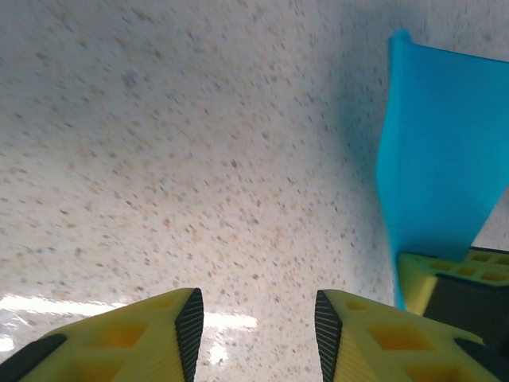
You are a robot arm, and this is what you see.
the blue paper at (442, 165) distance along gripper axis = 3.7 inches.
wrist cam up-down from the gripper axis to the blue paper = Up 0.3 inches.
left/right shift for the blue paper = Right 4.0 inches.
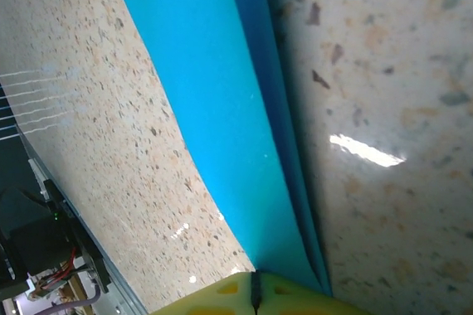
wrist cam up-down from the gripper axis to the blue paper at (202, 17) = Up 2.8 inches.
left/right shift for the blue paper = Left 0.5 inches.
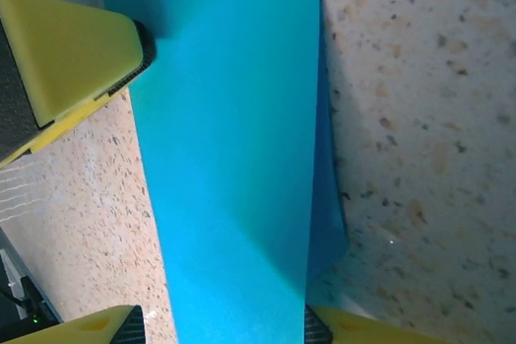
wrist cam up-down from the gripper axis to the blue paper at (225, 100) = Up 1.7 inches.
